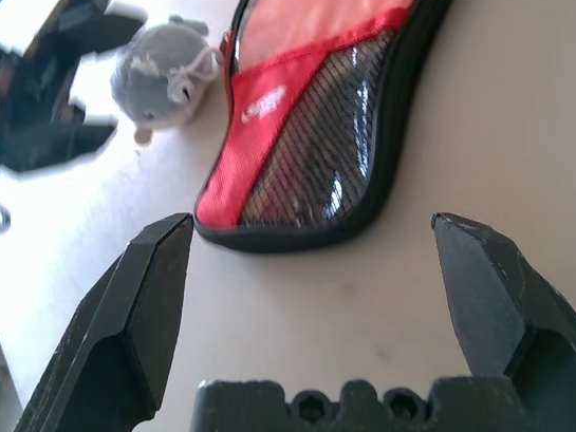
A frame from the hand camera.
> Which object lies further away from the lens, the surface at (84,259) or the surface at (295,52)? Use a full sentence.
Comparing the surface at (84,259) with the surface at (295,52), the object at greater depth is the surface at (84,259).
> what depth is the surface at (331,156) at
Use a full sentence.
From where the picture was taken, the surface at (331,156) is about 20.0 centimetres away.
> From the camera, how far is the surface at (204,364)? Use a full sentence.
The surface at (204,364) appears at a camera distance of 21.3 centimetres.
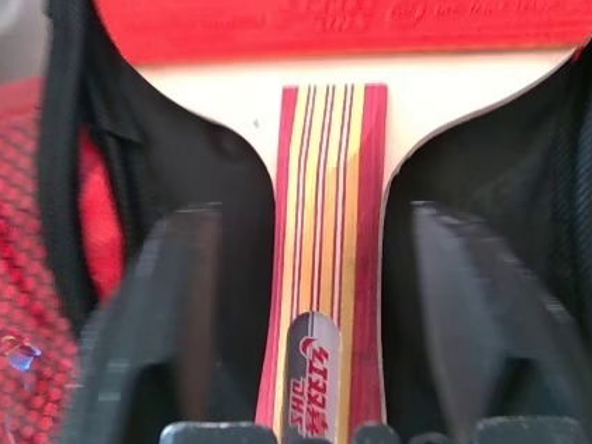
> Which object lies further away from the lens, the surface at (563,138) or the surface at (412,89)? Use a full sentence.
Comparing the surface at (563,138) with the surface at (412,89), the object at greater depth is the surface at (563,138).
> what depth is the surface at (232,159) at
Use a full sentence.
From where the picture was taken, the surface at (232,159) is about 14.9 centimetres away.
> From the camera, how far is the surface at (245,44)? Use a full sentence.
The surface at (245,44) appears at a camera distance of 11.3 centimetres.
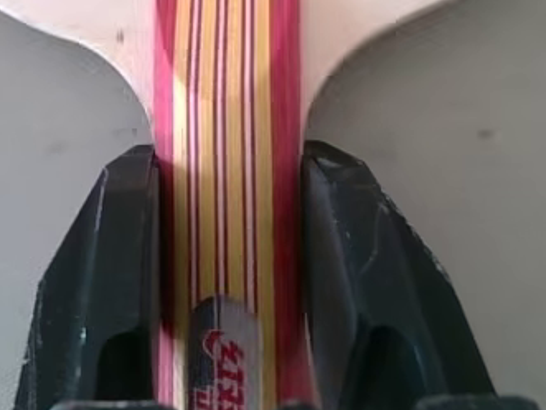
> Which object lies further away from the lens, the surface at (235,89) or the surface at (32,53)? Use a full sentence.
Comparing the surface at (235,89) with the surface at (32,53), the object at greater depth is the surface at (32,53).
> what depth is the surface at (480,195) at
Use a full sentence.
From where the picture was taken, the surface at (480,195) is about 12.8 centimetres away.
> From the camera, how far is the surface at (43,186)? Use a full sentence.
The surface at (43,186) appears at a camera distance of 13.1 centimetres.
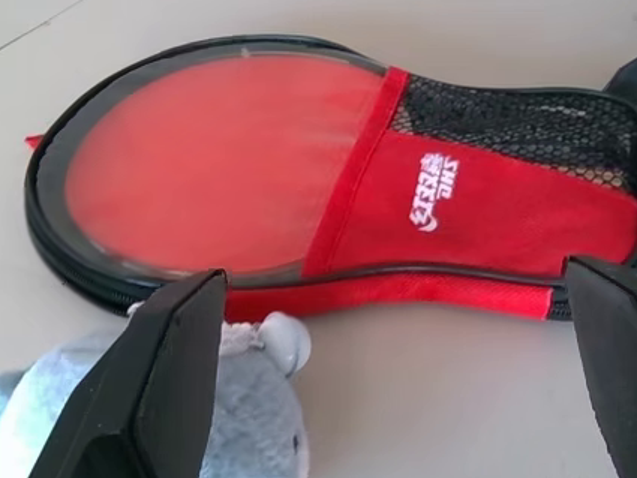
> Which object lies further away from the lens, the surface at (610,355) or the surface at (68,222)? Use a full sentence.
Comparing the surface at (610,355) with the surface at (68,222), the object at greater depth is the surface at (68,222).
> what depth is the surface at (417,289) at
Use a full sentence.
From where the picture was taken, the surface at (417,289) is about 23.5 centimetres away.
> From the camera, how far is the surface at (203,189)? Use a full sentence.
The surface at (203,189) appears at a camera distance of 29.5 centimetres.
